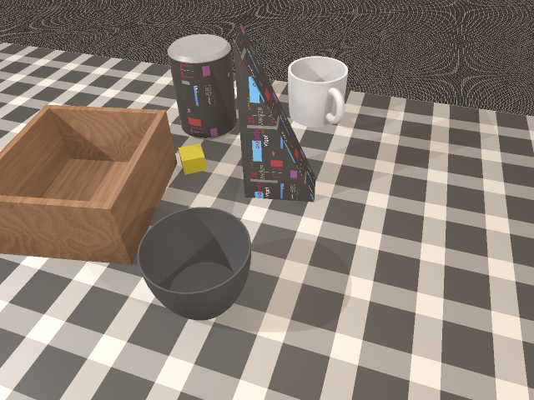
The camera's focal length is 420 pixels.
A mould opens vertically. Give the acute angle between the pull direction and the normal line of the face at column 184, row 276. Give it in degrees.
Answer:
0
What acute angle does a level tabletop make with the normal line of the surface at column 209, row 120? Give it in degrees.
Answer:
0
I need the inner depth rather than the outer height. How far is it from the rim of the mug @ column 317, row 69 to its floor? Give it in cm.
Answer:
6.2
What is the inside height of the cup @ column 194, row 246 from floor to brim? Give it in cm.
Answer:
5.7
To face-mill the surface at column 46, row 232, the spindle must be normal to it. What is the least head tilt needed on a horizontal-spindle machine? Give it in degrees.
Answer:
0
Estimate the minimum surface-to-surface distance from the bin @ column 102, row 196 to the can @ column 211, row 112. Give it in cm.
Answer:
5.0
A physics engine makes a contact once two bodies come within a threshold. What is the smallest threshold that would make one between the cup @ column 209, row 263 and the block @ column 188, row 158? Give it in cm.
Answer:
12.7
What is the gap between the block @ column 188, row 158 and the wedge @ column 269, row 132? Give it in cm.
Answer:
5.2
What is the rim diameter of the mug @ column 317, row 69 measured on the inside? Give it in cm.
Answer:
7.0
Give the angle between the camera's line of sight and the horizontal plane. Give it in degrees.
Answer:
43
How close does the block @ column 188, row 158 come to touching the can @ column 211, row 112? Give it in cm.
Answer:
3.2
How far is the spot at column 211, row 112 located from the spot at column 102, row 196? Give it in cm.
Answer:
16.0
